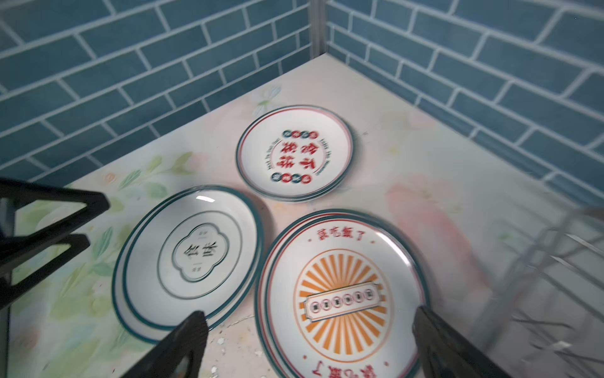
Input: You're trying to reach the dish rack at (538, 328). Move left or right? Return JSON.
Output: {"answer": "right"}
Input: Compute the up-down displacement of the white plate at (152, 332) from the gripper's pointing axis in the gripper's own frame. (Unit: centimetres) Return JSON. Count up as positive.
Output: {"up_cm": -15.2}
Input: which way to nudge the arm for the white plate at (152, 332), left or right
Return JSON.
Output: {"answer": "left"}
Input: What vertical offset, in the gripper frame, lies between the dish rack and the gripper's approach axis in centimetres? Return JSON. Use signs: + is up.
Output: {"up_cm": -14.0}
